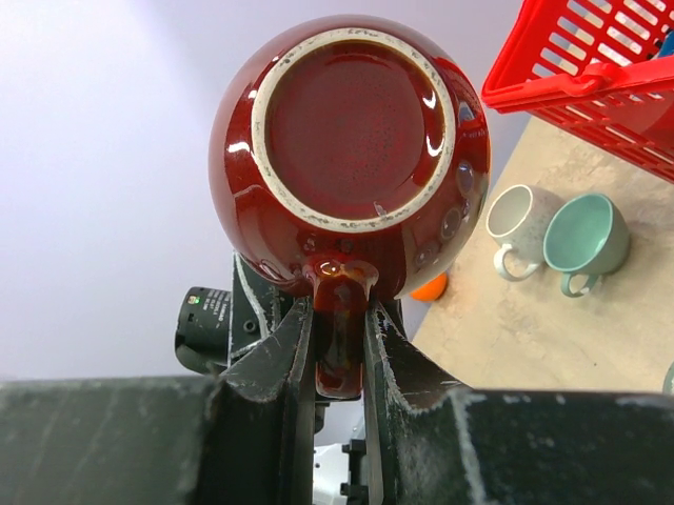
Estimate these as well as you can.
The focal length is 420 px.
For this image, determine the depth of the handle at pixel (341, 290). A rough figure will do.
12 cm.
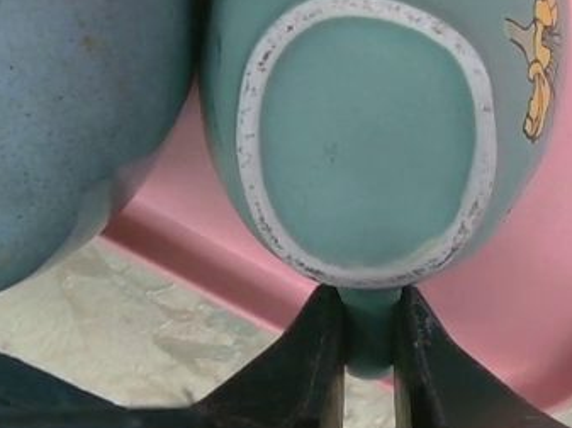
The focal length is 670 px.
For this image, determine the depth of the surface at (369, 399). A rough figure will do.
20 cm.
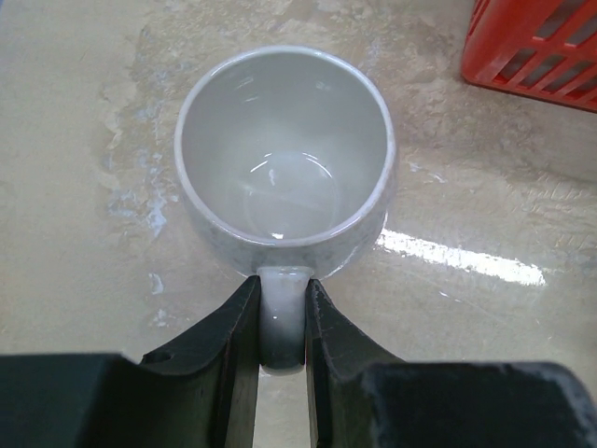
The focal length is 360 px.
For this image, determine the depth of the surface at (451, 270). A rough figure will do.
23 cm.
